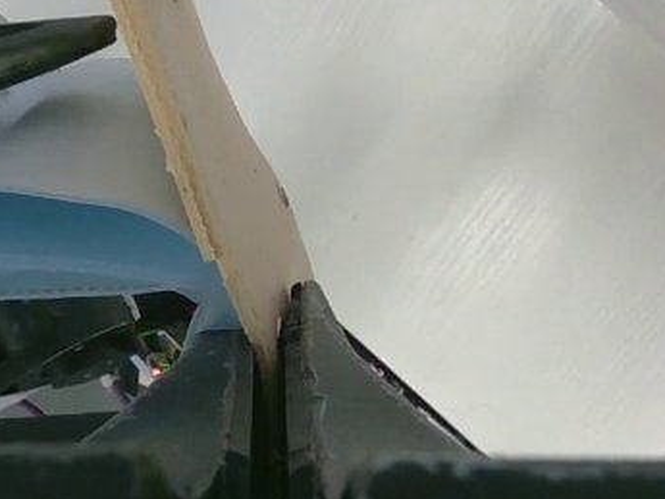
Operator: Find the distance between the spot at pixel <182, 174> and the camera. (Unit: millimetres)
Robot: 106 mm
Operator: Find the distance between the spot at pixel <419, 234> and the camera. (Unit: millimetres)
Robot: 418 mm
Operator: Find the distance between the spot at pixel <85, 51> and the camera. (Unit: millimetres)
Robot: 146 mm
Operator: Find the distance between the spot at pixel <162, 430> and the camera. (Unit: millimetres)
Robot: 82 mm
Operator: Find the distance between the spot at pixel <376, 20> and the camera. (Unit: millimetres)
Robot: 406 mm
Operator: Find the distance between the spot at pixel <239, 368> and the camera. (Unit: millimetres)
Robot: 101 mm
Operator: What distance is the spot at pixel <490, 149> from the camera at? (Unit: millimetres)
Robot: 390 mm
